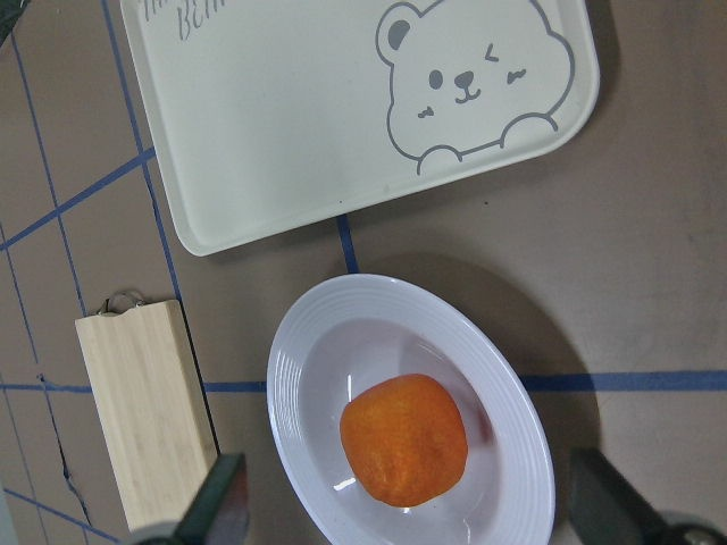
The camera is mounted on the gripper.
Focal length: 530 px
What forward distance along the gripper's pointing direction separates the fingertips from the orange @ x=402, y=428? 4.8 inches.
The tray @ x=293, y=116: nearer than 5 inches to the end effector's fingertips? No.
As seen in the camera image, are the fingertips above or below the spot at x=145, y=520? Above.
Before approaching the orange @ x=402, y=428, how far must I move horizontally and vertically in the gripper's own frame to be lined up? Right by 0.3 inches and down by 1.6 inches.
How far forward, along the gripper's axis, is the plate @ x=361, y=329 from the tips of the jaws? 7.3 inches.
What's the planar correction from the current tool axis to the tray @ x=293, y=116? Left by 2.5 inches and up by 5.7 inches.
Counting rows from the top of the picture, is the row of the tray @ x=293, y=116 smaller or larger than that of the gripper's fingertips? Smaller.
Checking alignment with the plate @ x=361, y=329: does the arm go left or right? Left.
